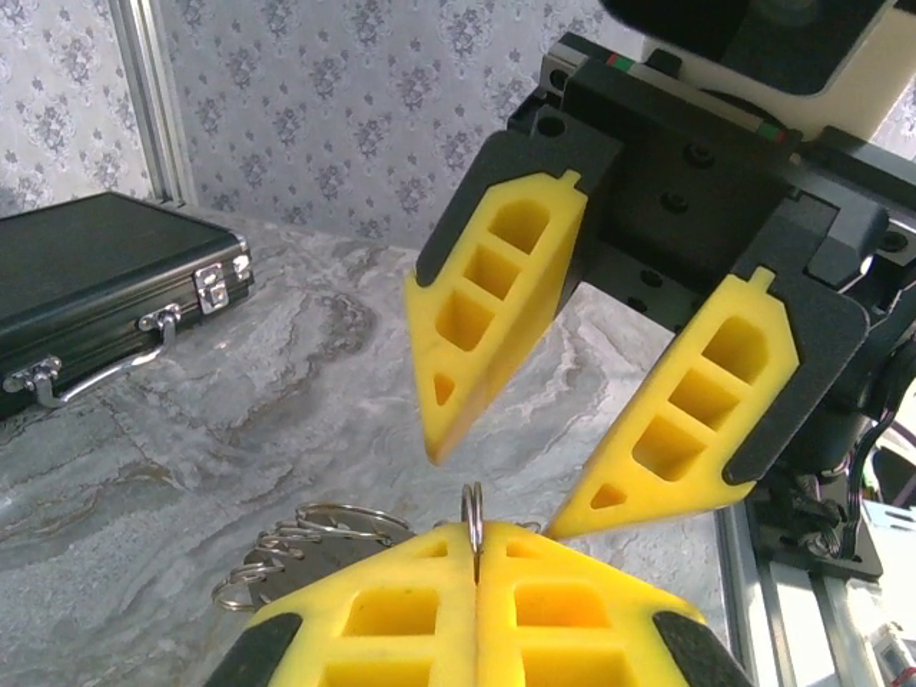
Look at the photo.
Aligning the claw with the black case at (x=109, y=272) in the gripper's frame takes 277 mm left and 62 mm down.
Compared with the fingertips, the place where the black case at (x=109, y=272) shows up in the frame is higher.
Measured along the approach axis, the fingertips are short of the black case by 335 mm.
